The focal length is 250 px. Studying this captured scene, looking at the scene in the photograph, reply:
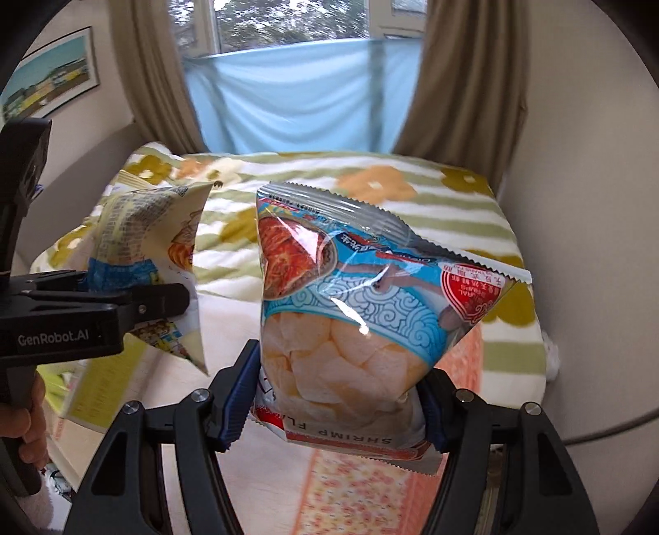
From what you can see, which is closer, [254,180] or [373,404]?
[373,404]

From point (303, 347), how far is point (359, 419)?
3.3 centimetres

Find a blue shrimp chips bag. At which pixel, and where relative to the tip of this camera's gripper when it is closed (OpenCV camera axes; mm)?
(362, 321), offset (9, -24, -53)

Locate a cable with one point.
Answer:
[602, 433]

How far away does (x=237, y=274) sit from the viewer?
61.2 centimetres

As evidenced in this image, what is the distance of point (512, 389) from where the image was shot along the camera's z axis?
370mm

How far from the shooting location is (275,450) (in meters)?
0.22

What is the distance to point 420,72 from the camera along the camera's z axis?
0.73 metres

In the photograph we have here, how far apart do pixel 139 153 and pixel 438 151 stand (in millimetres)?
1570

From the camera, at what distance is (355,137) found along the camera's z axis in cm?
119.8

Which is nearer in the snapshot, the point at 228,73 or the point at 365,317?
the point at 365,317

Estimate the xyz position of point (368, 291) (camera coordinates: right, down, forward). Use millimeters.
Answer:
(13, 4, 80)

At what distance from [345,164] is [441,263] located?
0.98m

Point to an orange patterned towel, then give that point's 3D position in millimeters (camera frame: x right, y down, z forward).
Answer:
[362, 489], at (33, 210, 186)

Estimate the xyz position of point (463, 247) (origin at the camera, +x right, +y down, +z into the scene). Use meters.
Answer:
(0.369, -0.087, 0.626)

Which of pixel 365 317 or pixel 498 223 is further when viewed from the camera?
pixel 498 223

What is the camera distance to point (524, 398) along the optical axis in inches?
13.92

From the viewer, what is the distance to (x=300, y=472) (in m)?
0.20

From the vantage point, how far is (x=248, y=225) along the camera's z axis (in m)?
0.75

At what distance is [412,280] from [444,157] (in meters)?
1.22
